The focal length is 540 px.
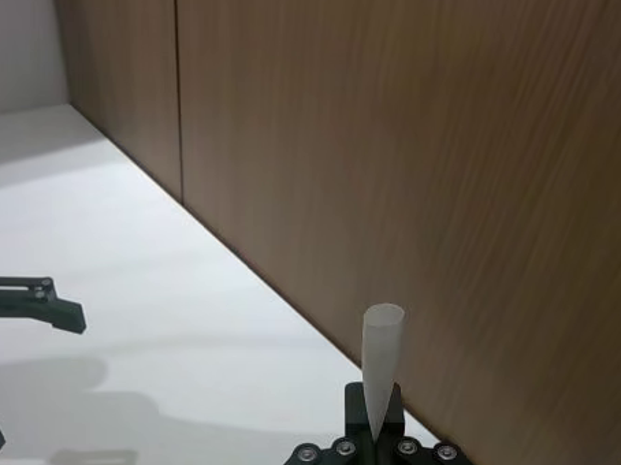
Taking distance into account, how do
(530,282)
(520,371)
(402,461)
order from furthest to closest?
(520,371) → (530,282) → (402,461)

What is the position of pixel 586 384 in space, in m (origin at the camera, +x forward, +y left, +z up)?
(0.340, -0.183, -0.101)

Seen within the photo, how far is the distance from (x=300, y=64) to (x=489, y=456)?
36.3 centimetres

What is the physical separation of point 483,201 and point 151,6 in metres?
0.449

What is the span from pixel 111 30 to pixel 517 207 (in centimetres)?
58.5

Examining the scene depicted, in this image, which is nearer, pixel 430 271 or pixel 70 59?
pixel 430 271

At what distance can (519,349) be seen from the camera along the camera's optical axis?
37.4cm

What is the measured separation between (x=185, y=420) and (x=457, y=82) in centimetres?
34.7

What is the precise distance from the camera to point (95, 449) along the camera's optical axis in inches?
16.87

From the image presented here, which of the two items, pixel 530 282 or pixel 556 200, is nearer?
pixel 556 200

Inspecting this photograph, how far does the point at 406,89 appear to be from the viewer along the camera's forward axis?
0.379m

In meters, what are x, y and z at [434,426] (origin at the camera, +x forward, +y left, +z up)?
(0.472, -0.112, -0.176)

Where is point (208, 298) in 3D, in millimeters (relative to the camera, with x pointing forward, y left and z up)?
(583, 109, -72)

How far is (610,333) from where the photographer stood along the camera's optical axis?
1.035ft

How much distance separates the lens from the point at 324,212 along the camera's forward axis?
496 mm

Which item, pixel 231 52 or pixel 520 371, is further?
pixel 231 52

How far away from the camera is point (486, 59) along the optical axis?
0.326 m

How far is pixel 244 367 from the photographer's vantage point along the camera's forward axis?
0.513m

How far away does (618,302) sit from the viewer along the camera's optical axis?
306mm

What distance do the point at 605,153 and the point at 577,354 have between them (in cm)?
13.3

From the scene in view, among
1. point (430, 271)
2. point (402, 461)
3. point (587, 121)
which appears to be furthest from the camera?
point (430, 271)

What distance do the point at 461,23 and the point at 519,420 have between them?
28.5 centimetres

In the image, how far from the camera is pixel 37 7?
32.09 inches
